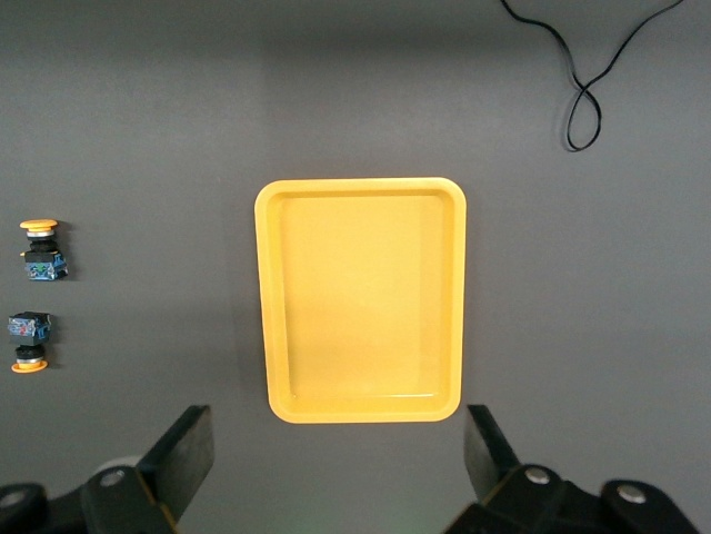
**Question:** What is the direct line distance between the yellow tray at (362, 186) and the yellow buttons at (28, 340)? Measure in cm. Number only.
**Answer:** 50.5

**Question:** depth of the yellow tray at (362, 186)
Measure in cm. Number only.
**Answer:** 53.6

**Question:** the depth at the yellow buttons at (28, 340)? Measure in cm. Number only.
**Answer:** 58.6

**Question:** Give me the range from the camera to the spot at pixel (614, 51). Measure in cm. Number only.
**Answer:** 52.3

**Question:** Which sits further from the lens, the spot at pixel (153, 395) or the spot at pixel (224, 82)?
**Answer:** spot at pixel (153, 395)

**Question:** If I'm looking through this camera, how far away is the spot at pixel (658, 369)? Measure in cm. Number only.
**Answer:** 60.7

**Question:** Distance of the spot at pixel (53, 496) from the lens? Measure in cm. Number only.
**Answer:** 66.6

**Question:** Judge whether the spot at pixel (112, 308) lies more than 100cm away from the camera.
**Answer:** no

